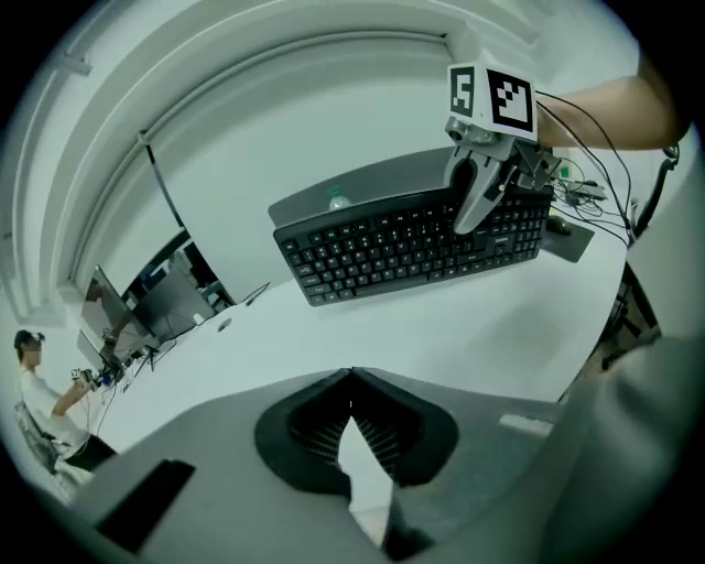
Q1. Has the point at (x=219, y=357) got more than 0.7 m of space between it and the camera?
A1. nope

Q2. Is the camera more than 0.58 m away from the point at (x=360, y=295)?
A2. nope

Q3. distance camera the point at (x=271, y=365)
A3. Looks like 0.273 m.

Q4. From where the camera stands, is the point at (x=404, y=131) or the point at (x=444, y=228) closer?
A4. The point at (x=444, y=228) sits closer.

